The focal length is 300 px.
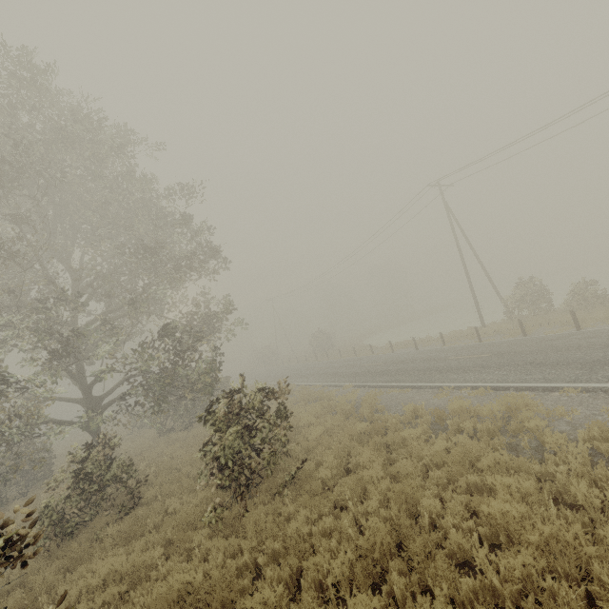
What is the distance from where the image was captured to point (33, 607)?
631cm

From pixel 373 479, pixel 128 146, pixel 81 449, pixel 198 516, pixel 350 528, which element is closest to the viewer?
pixel 350 528

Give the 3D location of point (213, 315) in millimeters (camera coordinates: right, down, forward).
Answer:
(-5167, 622, 17312)

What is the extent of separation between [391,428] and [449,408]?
5.89 ft

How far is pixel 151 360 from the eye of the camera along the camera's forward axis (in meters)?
11.0

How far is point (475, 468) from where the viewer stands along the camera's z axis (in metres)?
6.24

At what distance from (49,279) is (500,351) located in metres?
21.6

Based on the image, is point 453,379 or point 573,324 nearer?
point 453,379

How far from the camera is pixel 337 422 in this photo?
38.0 feet

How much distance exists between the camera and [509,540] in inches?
184

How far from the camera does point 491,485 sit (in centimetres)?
538

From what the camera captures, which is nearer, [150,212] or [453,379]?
[453,379]

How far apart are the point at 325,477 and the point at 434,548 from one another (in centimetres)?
347

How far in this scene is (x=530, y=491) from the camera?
499cm

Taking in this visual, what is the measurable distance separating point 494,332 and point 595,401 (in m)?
13.2

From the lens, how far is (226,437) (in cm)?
736

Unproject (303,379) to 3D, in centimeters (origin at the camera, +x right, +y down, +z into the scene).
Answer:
(-12, 612, 2494)

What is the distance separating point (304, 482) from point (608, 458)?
20.0 ft

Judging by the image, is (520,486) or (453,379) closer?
(520,486)

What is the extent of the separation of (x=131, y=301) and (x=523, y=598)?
14373 mm

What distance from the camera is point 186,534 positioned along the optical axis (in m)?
6.77

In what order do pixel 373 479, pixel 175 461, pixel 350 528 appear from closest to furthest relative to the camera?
pixel 350 528, pixel 373 479, pixel 175 461

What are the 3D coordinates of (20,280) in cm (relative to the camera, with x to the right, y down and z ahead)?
(-1417, -121, 1520)
